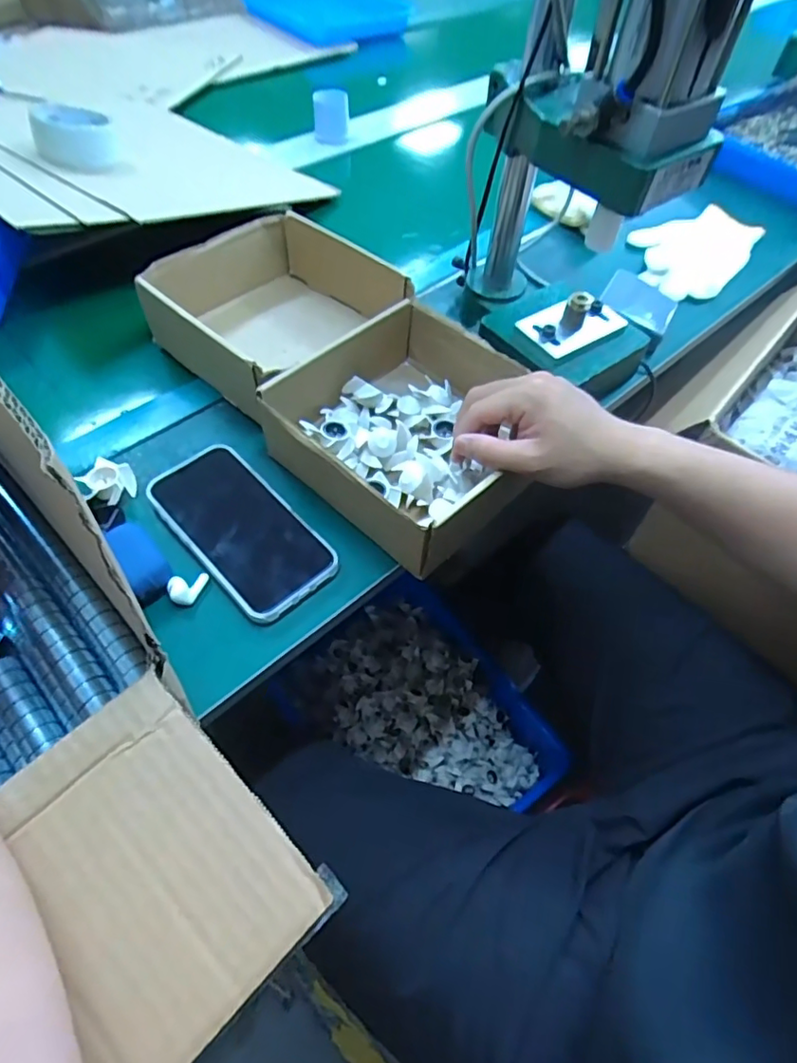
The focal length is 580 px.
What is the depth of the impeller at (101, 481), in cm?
49.0
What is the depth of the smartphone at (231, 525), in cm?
46.7
